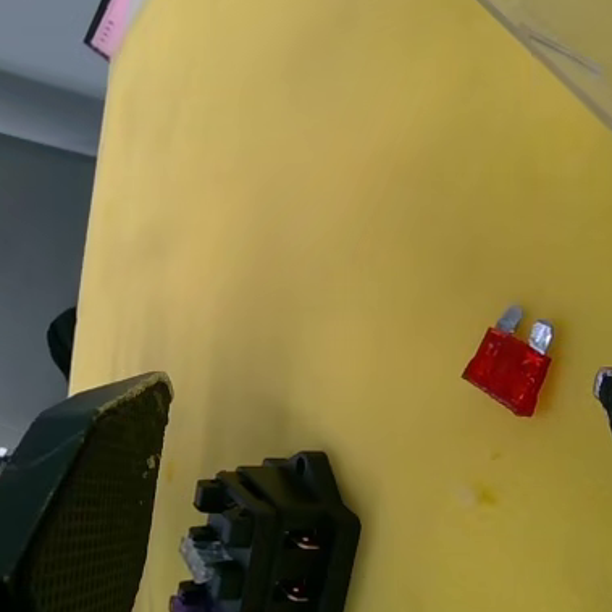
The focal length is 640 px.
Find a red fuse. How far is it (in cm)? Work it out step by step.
Position in the image: (507, 367)
Edges: (495, 397), (538, 322)
Apparent size = sqrt((538 - 495)^2 + (397 - 322)^2) = 86 px
Real size ≈ 1.7 cm
Depth = focal length * real size / apparent size = 640 * 1.7 / 86 = 12.7 cm
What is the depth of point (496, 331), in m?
0.13
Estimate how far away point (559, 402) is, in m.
0.12
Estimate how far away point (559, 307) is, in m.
0.12
